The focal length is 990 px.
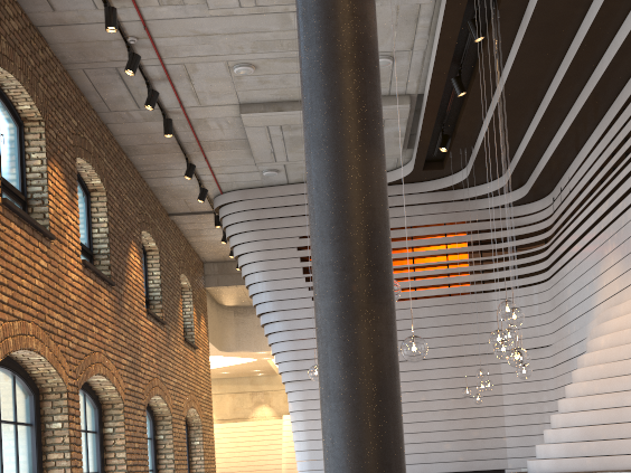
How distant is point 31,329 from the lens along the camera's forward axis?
33.1 ft

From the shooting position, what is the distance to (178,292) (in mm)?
19737

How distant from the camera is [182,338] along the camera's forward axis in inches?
779

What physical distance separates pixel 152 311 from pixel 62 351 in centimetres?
664

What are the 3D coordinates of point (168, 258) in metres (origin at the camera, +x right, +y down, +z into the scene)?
(-2.76, 0.44, 18.89)

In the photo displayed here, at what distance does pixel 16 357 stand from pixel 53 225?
1669 millimetres

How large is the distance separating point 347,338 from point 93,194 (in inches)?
409

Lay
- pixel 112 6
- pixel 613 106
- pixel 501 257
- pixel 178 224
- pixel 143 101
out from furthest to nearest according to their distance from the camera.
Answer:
1. pixel 178 224
2. pixel 501 257
3. pixel 143 101
4. pixel 613 106
5. pixel 112 6

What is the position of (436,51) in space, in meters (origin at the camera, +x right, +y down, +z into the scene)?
(1.44, -2.14, 12.13)

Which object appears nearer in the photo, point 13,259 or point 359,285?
point 359,285

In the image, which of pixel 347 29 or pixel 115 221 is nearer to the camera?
pixel 347 29

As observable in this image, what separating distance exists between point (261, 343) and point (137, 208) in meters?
14.5

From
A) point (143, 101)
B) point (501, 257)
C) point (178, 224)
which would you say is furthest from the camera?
point (178, 224)

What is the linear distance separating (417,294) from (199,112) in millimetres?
5182

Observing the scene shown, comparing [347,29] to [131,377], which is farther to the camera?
[131,377]

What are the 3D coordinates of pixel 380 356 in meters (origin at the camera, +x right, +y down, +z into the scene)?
(0.29, 0.53, 4.36)

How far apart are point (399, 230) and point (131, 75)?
6784 mm

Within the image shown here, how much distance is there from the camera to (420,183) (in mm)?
17430

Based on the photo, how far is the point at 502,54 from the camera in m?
12.3

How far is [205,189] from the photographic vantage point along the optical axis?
17.4m

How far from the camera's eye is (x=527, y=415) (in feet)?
52.8

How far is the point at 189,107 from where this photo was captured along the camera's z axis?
46.0 ft

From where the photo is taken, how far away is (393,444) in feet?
14.1
